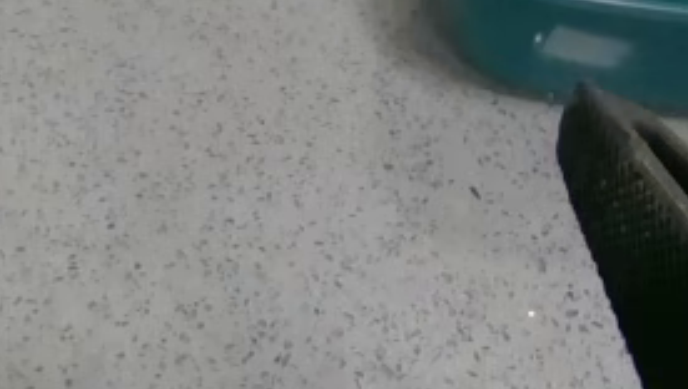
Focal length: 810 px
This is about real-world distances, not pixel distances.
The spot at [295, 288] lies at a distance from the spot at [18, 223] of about 0.117 meters.
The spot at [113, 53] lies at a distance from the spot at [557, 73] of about 0.211 meters.
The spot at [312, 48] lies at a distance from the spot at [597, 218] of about 0.308 meters.
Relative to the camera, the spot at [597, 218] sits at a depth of 0.120 meters.
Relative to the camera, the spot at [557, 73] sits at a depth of 0.386 meters.
